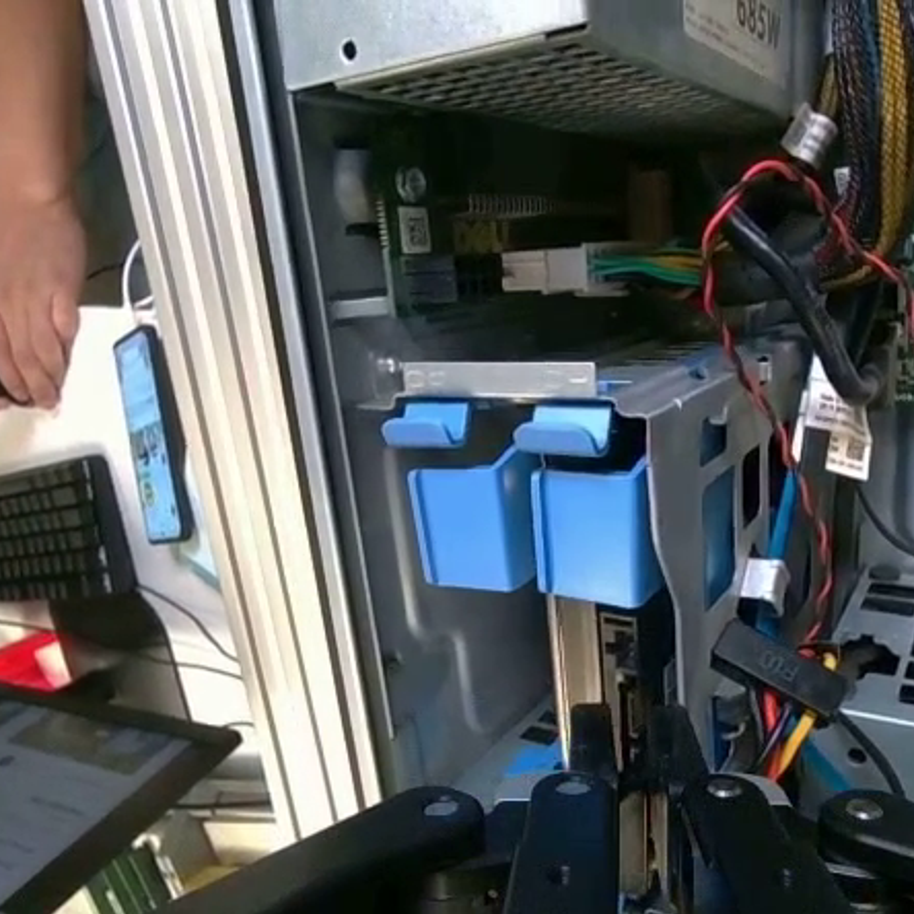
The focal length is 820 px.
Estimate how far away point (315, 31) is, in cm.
14.2
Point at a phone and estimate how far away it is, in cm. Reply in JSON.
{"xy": [143, 369], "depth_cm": 61.0}
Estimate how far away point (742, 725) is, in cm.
19.2
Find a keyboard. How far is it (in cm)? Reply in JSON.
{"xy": [31, 534], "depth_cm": 73.5}
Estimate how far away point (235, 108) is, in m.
0.150
